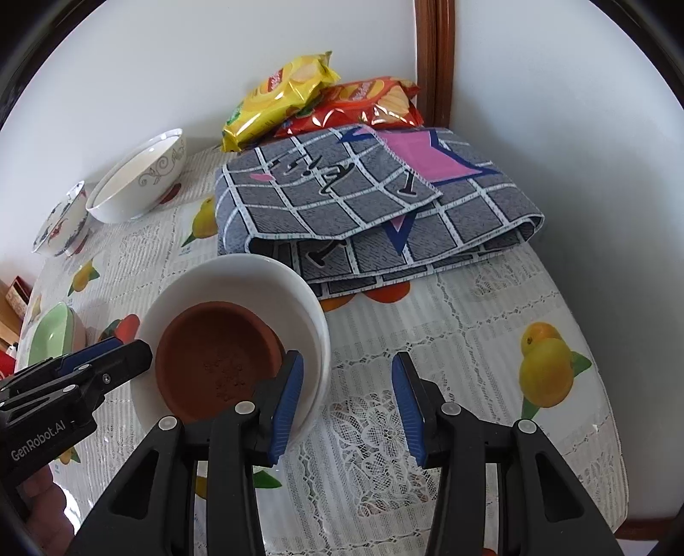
<question>What depth would a depth sensor at the camera report for the spot at (278, 318), in cm? Answer in JSON.</question>
<answer>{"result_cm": 14.3}</answer>
<question>If I'm looking through this camera, how far away is the spot at (267, 212), in cm? Answer in JSON.</question>
<answer>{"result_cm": 16.3}</answer>
<question>From the viewpoint of this shot, is the spot at (303, 484) under 19 centimeters away? Answer in JSON.</question>
<answer>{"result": true}</answer>
<question>Give me the direct distance from the spot at (530, 146) to the spot at (145, 186). In cm, please. Answer in JSON.</question>
<answer>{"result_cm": 51.9}</answer>
<question>distance camera the spot at (145, 186)
In cm, please. Answer in JSON.</question>
<answer>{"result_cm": 24.3}</answer>
<question>So how far is the spot at (367, 372) from the spot at (267, 212), in cm? Answer in JSON.</question>
<answer>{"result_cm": 12.2}</answer>
<question>Estimate the camera's range to the spot at (361, 216). In cm, please. Answer in JSON.</question>
<answer>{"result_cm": 18.7}</answer>
